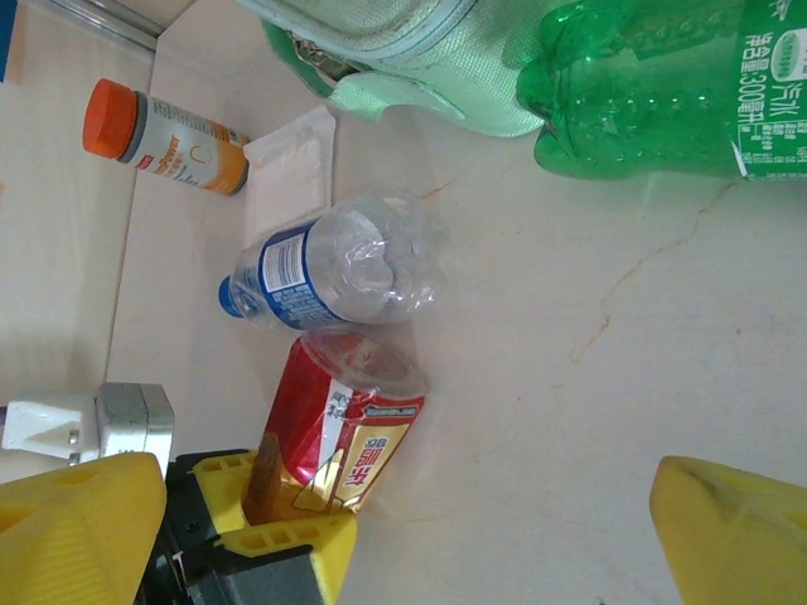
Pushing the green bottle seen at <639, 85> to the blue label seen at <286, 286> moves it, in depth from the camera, farther
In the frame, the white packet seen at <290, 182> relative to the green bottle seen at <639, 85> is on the left.
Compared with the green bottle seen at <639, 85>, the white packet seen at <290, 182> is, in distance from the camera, farther.
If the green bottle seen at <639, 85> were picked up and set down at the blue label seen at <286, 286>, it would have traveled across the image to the left.
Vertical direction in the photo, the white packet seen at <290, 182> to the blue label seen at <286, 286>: down.
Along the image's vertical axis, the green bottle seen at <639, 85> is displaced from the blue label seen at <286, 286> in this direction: up.
